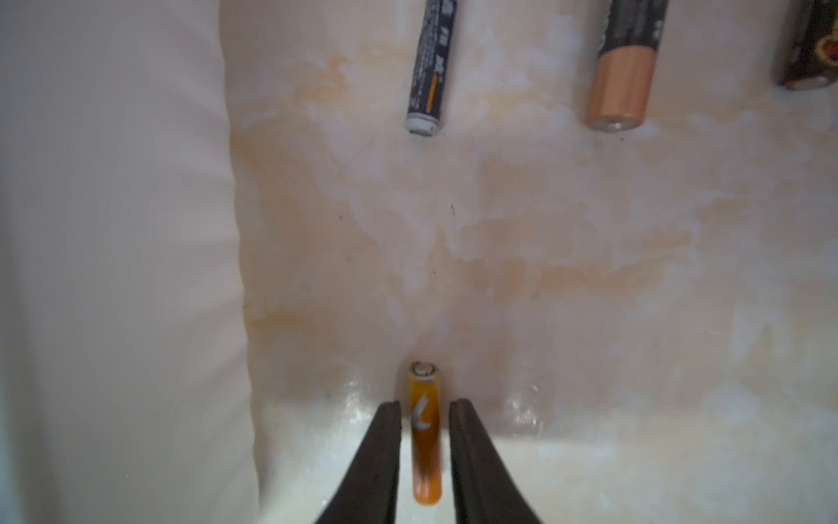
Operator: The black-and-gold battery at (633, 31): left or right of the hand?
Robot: right
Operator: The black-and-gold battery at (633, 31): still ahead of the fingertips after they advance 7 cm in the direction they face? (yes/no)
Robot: no
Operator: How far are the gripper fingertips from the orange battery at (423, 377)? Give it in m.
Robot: 0.015 m
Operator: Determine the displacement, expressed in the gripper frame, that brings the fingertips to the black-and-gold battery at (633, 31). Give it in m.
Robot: right by 0.054 m, up by 0.103 m, forward by 0.030 m
